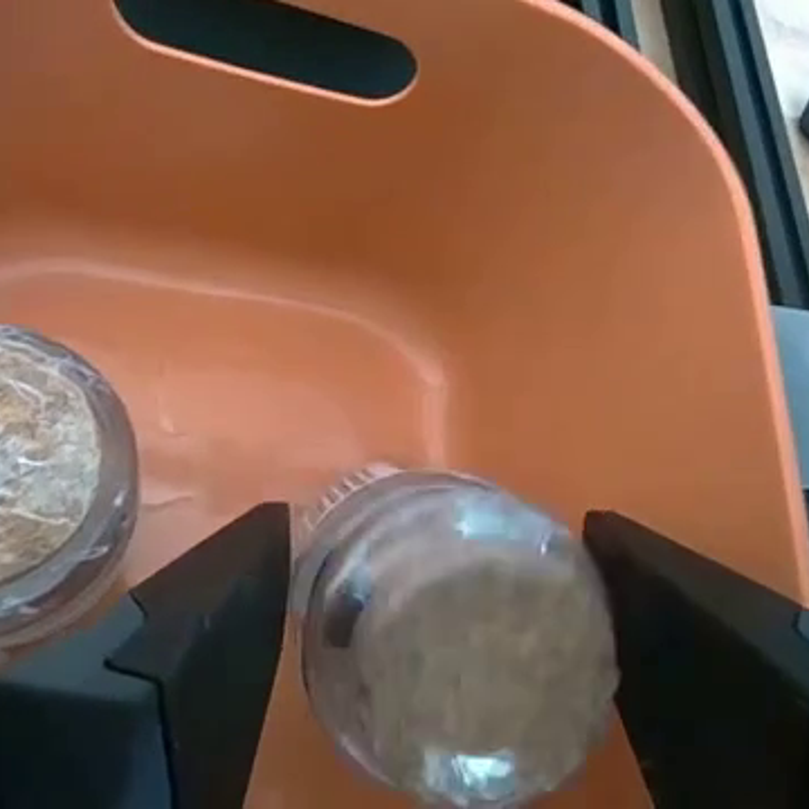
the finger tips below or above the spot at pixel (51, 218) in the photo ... below
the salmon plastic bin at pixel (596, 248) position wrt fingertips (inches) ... right: 1.1, up: 1.4 and forward: 1.4
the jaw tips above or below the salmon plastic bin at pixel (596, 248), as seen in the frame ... below
